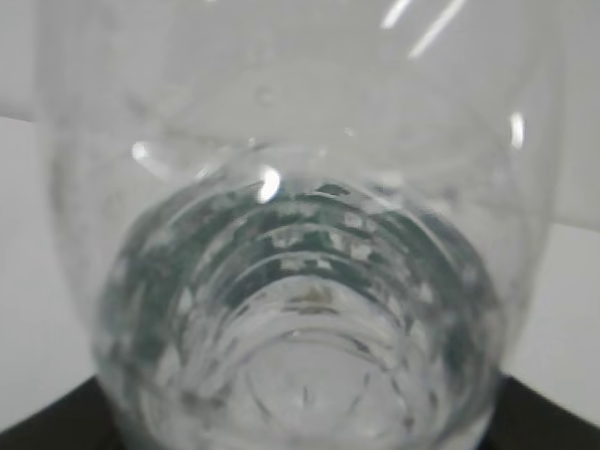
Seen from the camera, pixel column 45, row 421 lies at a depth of 7 cm.
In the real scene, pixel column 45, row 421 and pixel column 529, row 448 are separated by 6 cm, point to point.
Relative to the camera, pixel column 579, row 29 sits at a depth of 40 cm.
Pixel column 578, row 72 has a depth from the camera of 42 cm.
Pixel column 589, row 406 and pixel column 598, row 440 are 32 cm apart.
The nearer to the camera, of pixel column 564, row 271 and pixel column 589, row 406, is pixel column 589, row 406.
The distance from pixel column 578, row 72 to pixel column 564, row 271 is 17 cm.
